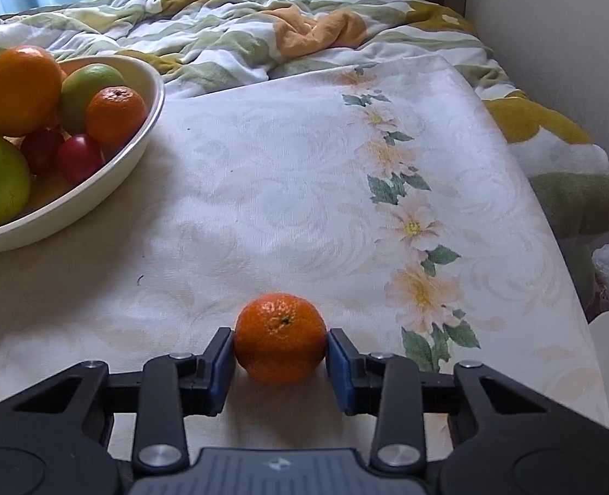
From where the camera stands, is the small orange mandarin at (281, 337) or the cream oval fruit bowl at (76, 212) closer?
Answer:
The small orange mandarin.
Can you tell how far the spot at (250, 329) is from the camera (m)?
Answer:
0.127 meters.
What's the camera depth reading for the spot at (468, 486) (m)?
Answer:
0.049 meters.
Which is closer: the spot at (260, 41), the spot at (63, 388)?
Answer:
The spot at (63, 388).
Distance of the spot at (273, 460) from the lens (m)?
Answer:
0.057 meters.
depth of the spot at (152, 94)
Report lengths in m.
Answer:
0.229 meters.
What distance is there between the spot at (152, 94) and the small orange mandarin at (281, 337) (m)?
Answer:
0.184 meters.
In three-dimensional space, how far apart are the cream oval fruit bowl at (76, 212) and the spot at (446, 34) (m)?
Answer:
0.860 meters.
